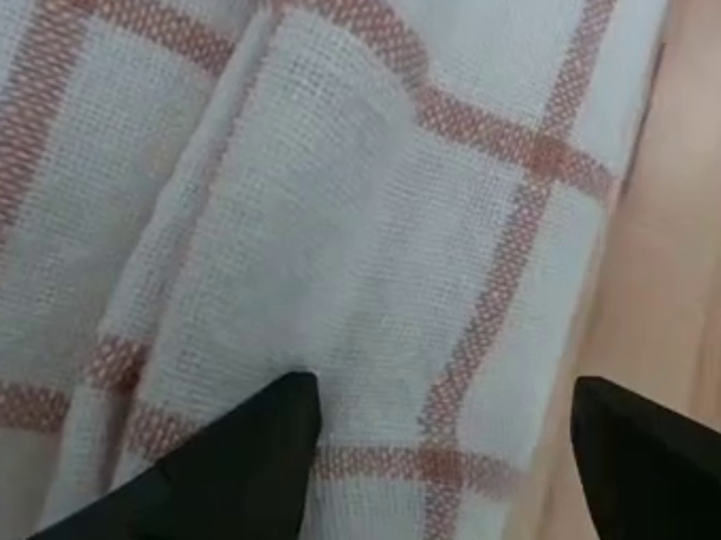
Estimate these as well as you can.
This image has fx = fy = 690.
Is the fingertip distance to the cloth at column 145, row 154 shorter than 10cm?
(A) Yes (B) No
A
